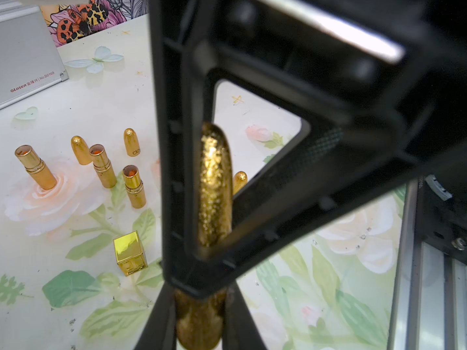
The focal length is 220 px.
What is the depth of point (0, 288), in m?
0.215
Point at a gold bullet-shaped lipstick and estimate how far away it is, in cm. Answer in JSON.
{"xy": [37, 168], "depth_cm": 25.9}
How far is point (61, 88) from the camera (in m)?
0.420
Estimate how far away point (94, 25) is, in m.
0.607
